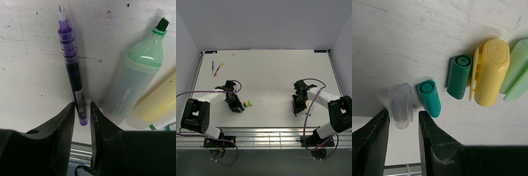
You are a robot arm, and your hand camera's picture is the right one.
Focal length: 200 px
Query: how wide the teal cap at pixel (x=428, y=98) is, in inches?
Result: 0.5 inches.
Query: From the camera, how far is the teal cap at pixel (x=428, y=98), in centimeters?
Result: 13.0 centimeters.
